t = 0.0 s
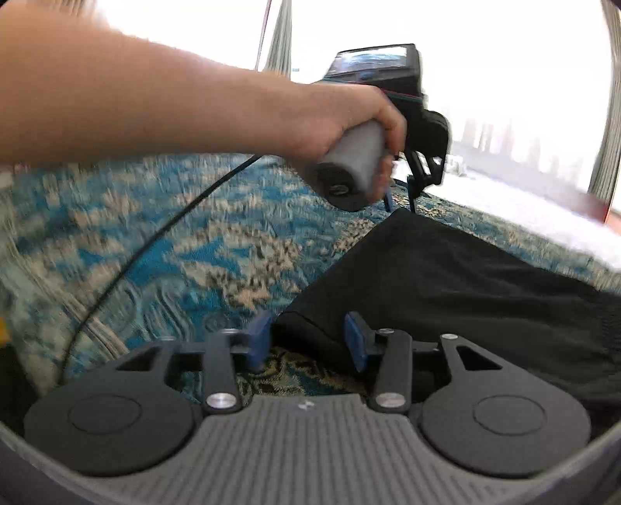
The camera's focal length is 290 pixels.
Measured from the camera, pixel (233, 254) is 24.4 cm away.
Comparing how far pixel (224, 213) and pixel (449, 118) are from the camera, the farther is pixel (449, 118).
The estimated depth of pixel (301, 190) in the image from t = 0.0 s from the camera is 43.8 cm.
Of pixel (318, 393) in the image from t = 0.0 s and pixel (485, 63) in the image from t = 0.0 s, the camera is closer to pixel (318, 393) in the image from t = 0.0 s.
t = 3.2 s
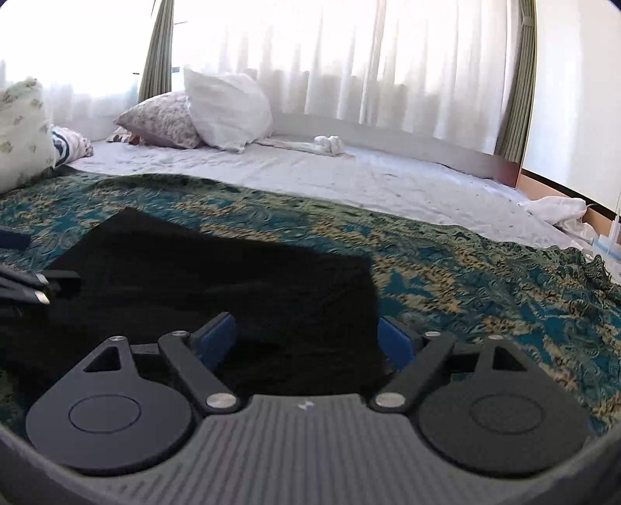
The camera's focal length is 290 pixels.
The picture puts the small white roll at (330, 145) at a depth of 114.3 cm.
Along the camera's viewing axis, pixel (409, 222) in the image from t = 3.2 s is 51.7 cm out.
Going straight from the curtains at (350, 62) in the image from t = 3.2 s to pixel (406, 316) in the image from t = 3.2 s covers 152.3 cm.
